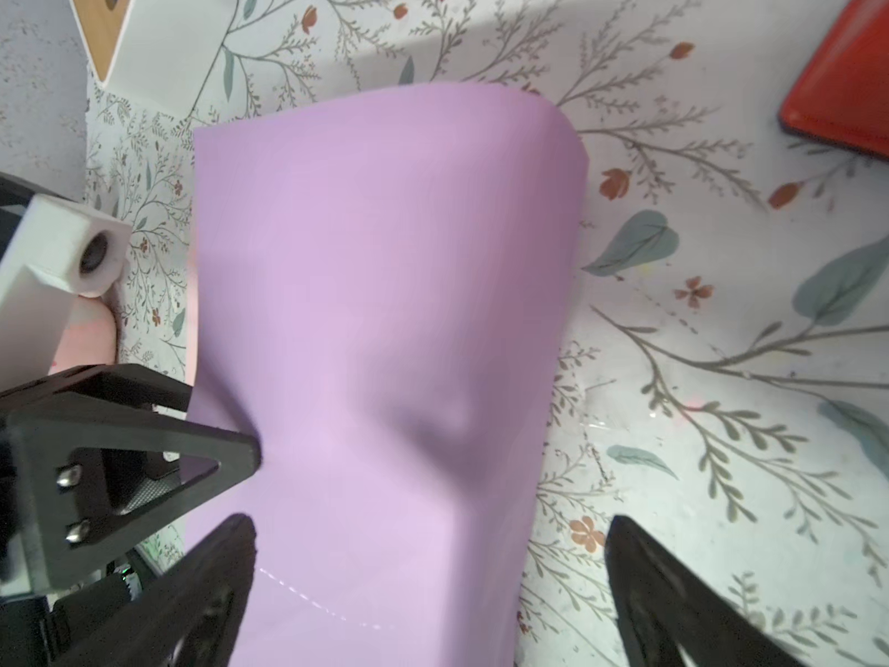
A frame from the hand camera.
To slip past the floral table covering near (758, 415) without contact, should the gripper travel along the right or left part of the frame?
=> left
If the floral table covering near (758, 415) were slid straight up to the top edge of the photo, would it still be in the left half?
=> no
